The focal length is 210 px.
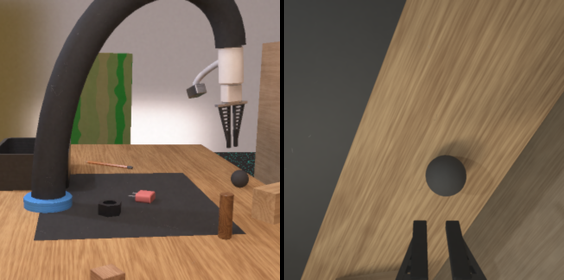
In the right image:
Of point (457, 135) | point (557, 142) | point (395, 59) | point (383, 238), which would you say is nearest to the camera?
point (395, 59)

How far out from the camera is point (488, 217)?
557mm

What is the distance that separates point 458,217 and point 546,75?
0.18 metres

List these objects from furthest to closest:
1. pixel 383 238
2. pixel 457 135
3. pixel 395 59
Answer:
pixel 383 238
pixel 457 135
pixel 395 59

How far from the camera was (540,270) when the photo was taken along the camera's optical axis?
37.3cm

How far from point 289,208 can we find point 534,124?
0.27 meters

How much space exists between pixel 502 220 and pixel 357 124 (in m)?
0.44

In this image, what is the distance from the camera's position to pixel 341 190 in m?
0.23

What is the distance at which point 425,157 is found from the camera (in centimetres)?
22.1

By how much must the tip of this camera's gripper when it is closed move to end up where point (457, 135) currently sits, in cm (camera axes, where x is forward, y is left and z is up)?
(7.8, -2.6, 5.9)

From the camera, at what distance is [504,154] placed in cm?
22.7

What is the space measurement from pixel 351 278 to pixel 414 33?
298 mm

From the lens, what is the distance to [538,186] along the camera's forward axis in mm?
446

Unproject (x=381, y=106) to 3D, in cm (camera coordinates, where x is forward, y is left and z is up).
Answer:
(19.7, 3.9, 3.1)

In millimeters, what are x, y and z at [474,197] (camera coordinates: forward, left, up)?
(246, -59, -66)

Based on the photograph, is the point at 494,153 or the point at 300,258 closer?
the point at 494,153

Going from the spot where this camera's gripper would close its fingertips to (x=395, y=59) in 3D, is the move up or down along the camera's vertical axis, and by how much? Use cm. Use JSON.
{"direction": "up", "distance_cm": 12.3}

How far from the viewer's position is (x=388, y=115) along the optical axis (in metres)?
0.20

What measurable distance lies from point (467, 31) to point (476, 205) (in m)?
0.18

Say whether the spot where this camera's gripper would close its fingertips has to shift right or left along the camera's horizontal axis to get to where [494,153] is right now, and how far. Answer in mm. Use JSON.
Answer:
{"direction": "right", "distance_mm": 67}

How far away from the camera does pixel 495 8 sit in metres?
0.17

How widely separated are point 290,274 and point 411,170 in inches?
8.38

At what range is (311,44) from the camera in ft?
0.57

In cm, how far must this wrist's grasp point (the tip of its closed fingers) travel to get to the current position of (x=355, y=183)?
12.1

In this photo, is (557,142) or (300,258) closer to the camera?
(300,258)

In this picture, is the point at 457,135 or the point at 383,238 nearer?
the point at 457,135

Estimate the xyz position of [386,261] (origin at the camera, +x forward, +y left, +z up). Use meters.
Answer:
(0.274, 0.048, -0.156)
